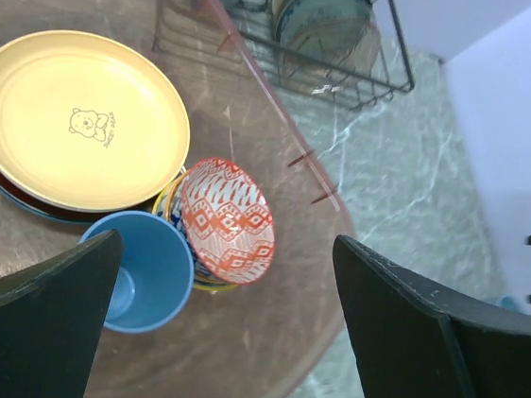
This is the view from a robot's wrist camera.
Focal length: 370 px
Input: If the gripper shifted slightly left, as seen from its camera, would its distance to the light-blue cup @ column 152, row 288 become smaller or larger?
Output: smaller
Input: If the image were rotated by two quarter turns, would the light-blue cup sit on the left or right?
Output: right
